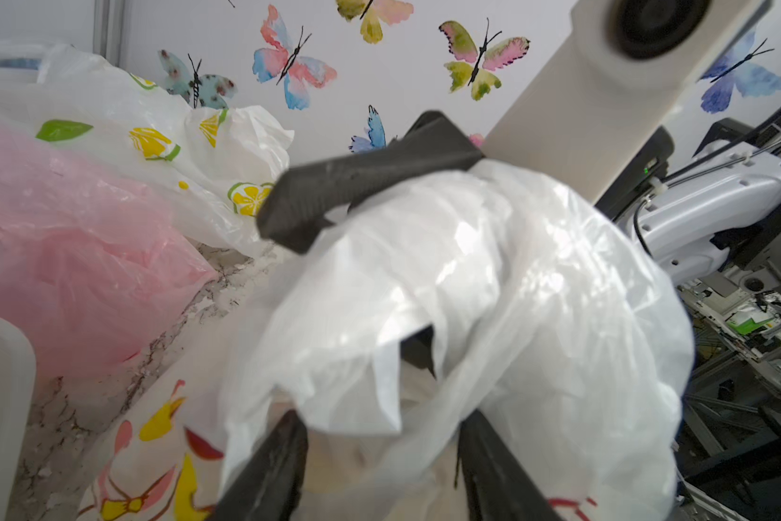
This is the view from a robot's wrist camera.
Find the left/right offset of the pink plastic bag seen at 51,243 relative to the tips of the gripper.
Answer: Left: 0.226 meters
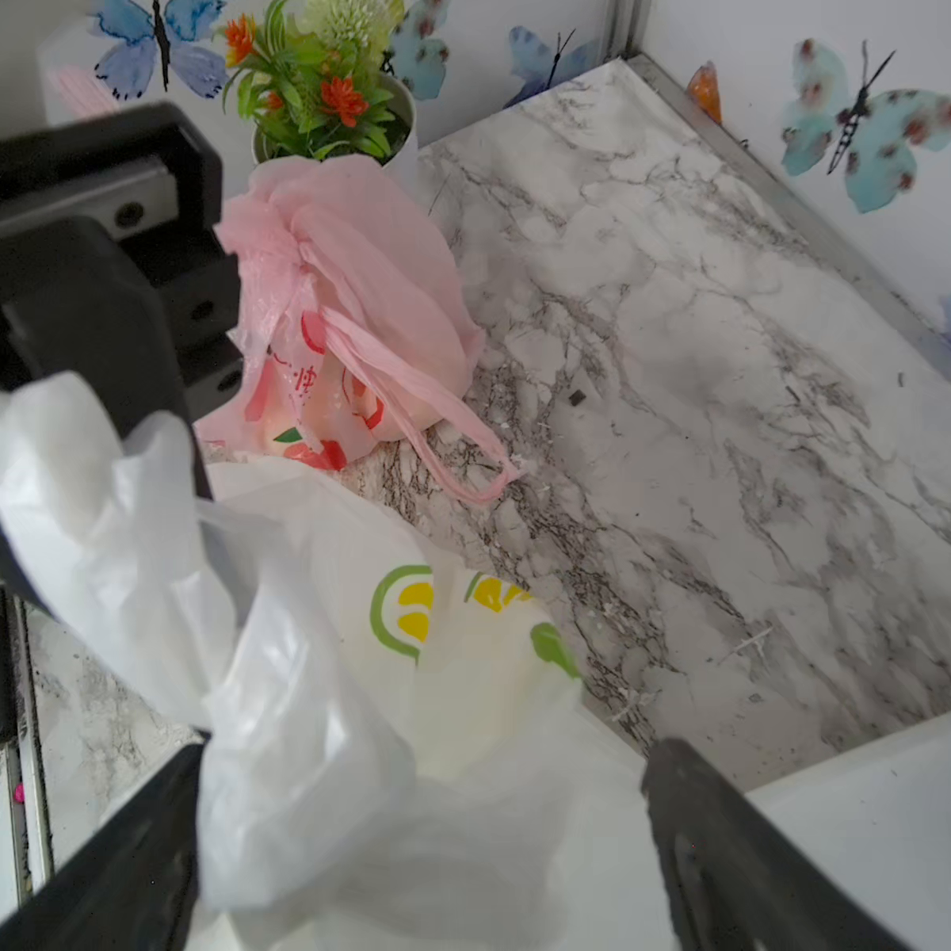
Find the left/right offset of the pink bag seen at 360,341 relative to the tips of the gripper.
Answer: Left: 0.038 meters
